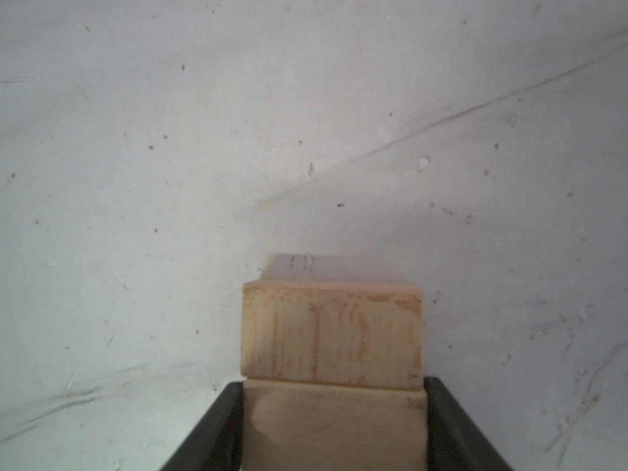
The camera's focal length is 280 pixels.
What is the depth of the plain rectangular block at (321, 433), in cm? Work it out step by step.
True size ≈ 5.5 cm
Edge pixels: (242, 430), (427, 439)
Apparent size = √((427 - 242)² + (439 - 430)²) = 185 px
Depth = focal length × true size / apparent size = 280 × 5.5 / 185 = 8.3 cm
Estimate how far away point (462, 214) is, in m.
0.10
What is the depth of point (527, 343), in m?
0.10
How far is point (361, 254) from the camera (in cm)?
10.3
